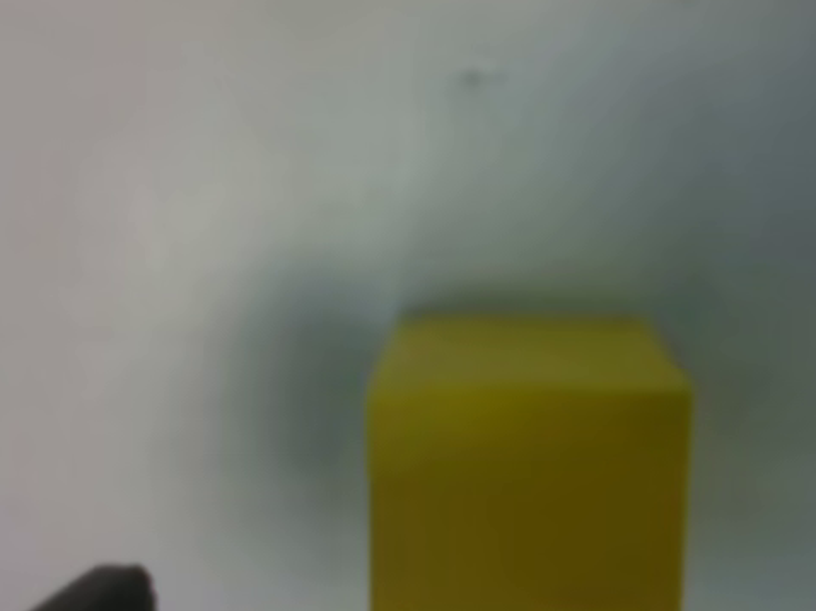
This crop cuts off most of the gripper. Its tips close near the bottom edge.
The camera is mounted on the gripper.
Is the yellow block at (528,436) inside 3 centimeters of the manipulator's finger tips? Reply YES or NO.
YES

